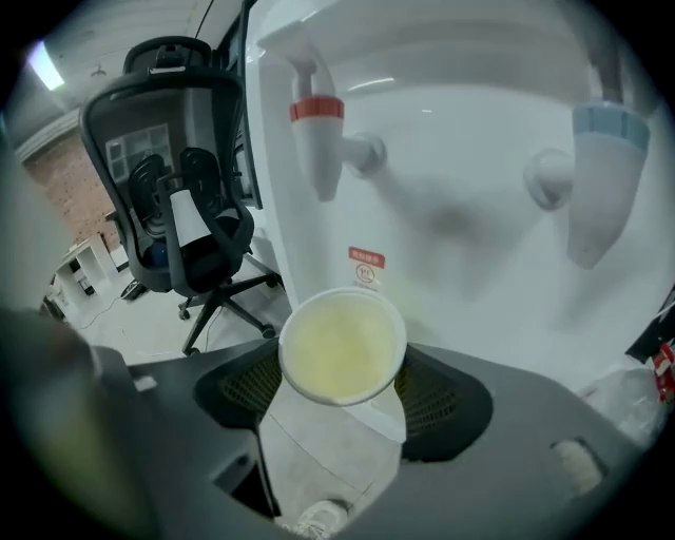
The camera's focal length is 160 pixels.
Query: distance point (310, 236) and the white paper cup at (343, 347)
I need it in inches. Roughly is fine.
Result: 4 in
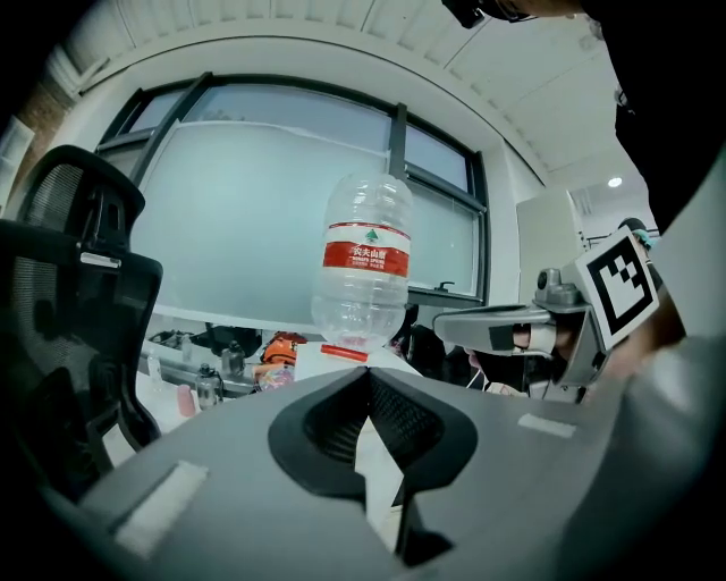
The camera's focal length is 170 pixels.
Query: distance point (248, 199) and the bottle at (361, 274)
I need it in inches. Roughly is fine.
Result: 33 in
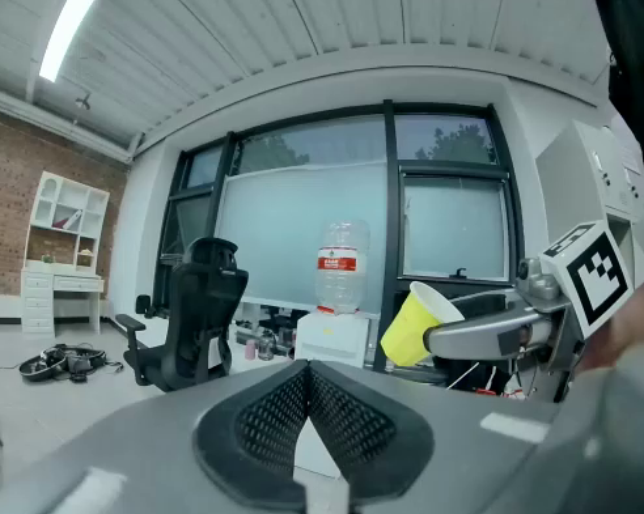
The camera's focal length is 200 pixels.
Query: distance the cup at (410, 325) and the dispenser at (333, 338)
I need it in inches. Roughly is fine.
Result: 25 in
